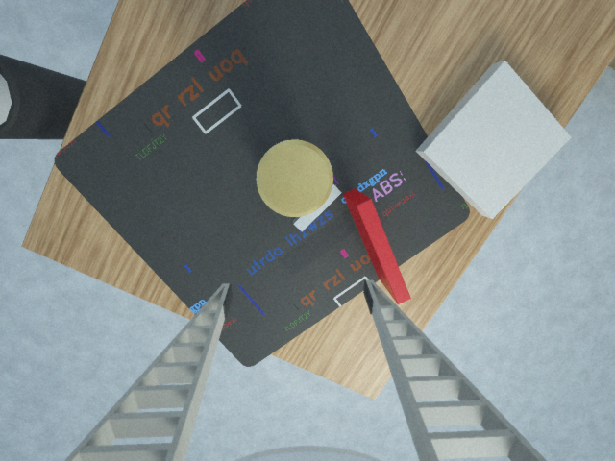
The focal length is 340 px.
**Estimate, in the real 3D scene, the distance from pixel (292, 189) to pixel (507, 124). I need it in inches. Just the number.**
10.9

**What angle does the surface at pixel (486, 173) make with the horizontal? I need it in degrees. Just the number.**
0

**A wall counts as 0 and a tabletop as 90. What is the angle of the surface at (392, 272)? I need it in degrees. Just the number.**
90

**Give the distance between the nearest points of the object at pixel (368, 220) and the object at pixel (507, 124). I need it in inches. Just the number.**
3.4

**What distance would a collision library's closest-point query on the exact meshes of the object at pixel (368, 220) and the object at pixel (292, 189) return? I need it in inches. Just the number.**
1.5

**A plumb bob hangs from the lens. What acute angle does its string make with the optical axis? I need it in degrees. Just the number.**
16

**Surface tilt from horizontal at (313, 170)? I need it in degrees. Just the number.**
0

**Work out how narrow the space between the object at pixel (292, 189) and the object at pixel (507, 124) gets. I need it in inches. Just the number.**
4.7

